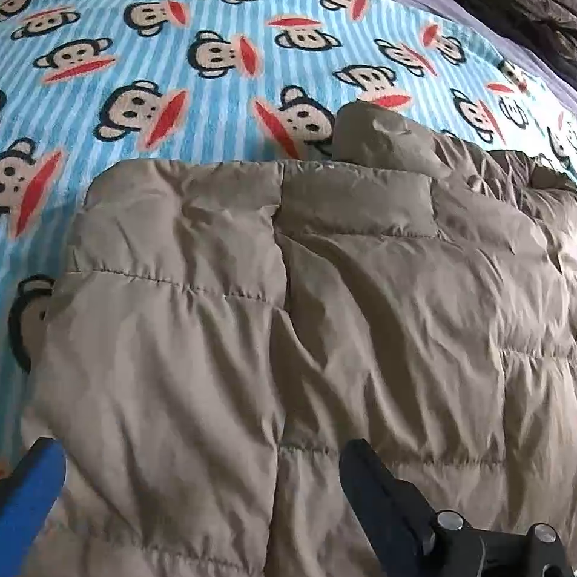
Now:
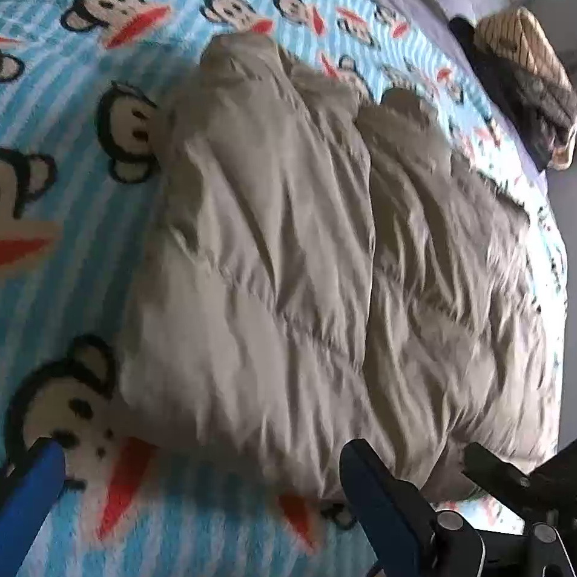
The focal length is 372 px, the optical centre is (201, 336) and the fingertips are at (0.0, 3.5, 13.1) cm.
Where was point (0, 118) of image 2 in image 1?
out of view
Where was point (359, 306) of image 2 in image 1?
[251, 512]
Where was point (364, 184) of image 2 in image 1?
[257, 341]
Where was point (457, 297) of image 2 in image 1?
[429, 435]
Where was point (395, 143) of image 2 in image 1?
[335, 219]
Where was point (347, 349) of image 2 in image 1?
[237, 558]
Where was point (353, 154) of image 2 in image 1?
[247, 295]
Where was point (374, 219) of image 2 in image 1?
[275, 386]
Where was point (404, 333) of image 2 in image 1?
[334, 514]
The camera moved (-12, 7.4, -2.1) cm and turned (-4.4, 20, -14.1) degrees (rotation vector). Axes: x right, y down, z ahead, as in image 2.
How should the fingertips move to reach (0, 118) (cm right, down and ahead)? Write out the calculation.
In image 1: out of view, so can't triangulate
Depth ~ 15.3 cm
Right of the camera ~ -10.8 cm
Down from the camera ~ -11.7 cm
Offset = (right, down, depth) - fingertips = (-10.8, -11.7, 15.3) - (0.0, 3.5, 13.1) = (-10.8, -15.2, 2.2) cm
Would the fingertips close on that exact spot? no
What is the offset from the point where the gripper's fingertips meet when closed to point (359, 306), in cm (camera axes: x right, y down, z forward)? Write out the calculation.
In image 1: (251, 512)
Lens distortion: noticeable, but triangulation still works here
With the camera's turn undone = (251, 512) rotated by (4.4, -20, 14.1) degrees = (80, 474)
Shift in x = 80 - 359 = -279 px
Pixels from centre = 80 - 201 = -121 px
Depth = (focal length * move right - pixels from centre * move ahead) / shift = (372 * (-12) - (-121) * (-2.1)) / (-279) = (-4464 - 254.1) / (-279) = -4718.1 / (-279) = 16.9 cm
Right of the camera ~ 7.7 cm
Down from the camera ~ -1.5 cm
Offset = (right, down, depth) - fingertips = (7.7, -1.5, 16.9) - (0.0, 3.5, 13.1) = (7.7, -5.0, 3.8) cm
Would the fingertips close on that exact spot? no
